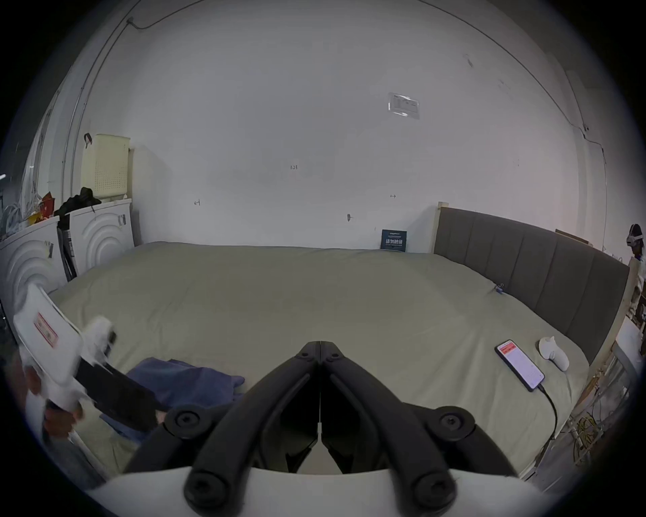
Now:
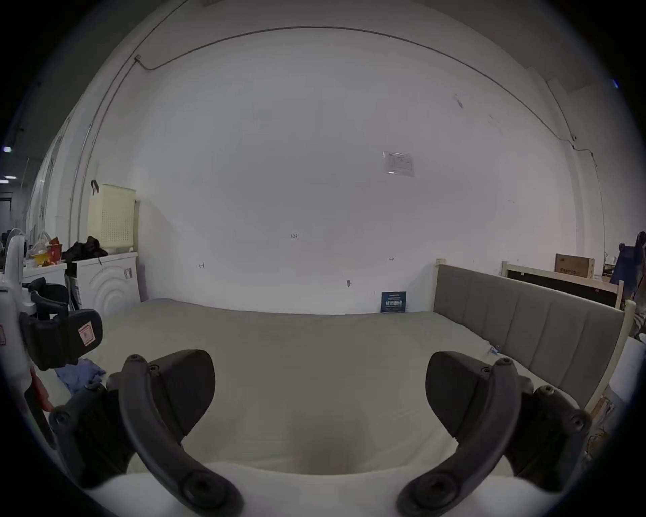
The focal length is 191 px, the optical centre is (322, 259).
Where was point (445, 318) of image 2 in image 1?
[446, 259]
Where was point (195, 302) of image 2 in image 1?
[190, 243]
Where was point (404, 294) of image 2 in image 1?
[404, 233]
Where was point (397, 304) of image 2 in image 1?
[397, 243]
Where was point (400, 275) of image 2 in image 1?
[400, 215]
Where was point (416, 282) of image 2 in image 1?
[417, 224]
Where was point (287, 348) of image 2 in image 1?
[285, 272]
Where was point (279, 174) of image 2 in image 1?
[280, 108]
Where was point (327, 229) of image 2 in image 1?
[329, 161]
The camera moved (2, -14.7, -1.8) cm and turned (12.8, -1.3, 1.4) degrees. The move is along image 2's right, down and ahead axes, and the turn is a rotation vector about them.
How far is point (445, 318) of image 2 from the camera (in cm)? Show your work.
In image 1: (446, 259)
Lens distortion: too large to triangulate
Estimated depth ≈ 91.4 cm
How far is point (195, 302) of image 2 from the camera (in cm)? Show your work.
In image 1: (190, 243)
Lens distortion: too large to triangulate
Estimated depth ≈ 113.4 cm
